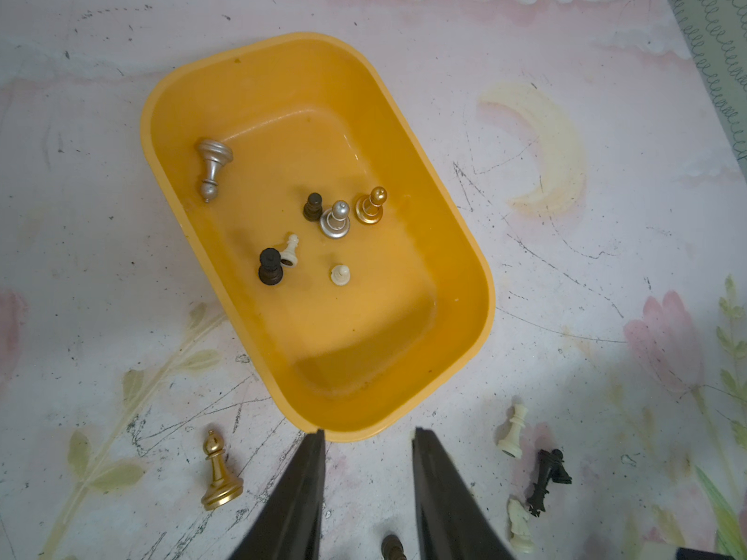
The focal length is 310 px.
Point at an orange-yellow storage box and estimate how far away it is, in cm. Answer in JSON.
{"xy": [364, 329], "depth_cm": 25.7}
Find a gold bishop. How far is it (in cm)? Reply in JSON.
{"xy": [219, 472], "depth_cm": 20.4}
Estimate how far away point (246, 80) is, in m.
0.226
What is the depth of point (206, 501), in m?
0.193
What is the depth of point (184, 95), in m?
0.204
